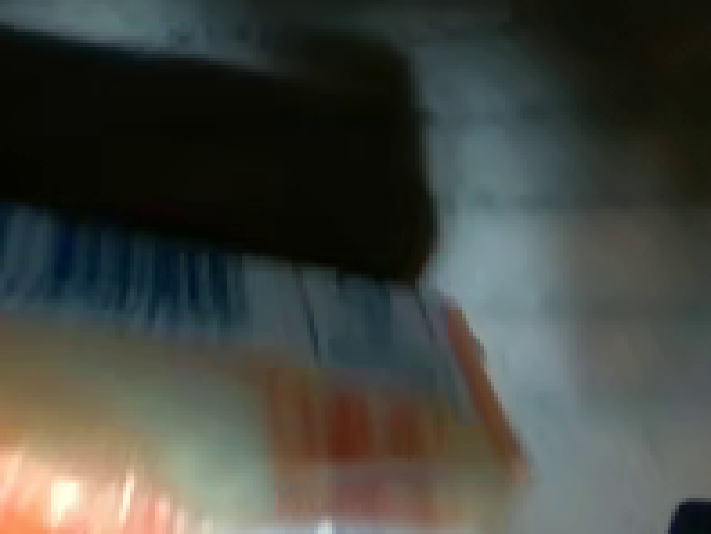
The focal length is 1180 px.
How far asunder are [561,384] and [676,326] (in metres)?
0.01

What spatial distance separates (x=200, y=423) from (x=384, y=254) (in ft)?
0.10

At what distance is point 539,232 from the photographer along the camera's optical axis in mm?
106

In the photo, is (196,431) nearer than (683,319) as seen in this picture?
Yes

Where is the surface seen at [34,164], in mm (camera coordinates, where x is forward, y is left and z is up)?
(95, 27, 9)

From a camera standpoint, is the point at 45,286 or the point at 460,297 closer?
the point at 45,286

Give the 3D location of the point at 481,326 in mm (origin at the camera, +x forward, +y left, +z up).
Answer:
(111, -10, -5)

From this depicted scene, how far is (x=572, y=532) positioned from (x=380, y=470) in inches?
1.95

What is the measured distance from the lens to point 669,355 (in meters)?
0.12

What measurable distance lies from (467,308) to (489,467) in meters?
0.02

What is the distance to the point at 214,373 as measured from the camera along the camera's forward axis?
8.4 centimetres

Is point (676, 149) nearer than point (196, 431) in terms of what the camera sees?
No

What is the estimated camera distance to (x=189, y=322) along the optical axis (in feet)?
0.29

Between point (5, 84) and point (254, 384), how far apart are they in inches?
1.23

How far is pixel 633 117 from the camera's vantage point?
3.94 inches

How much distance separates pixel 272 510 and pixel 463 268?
33 mm

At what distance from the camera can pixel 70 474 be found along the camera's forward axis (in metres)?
0.08

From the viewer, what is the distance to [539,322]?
112 millimetres

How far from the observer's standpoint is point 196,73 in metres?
0.09

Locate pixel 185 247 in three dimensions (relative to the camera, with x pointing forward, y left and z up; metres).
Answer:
(0.099, 0.014, 0.002)

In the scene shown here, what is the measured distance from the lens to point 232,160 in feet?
0.32
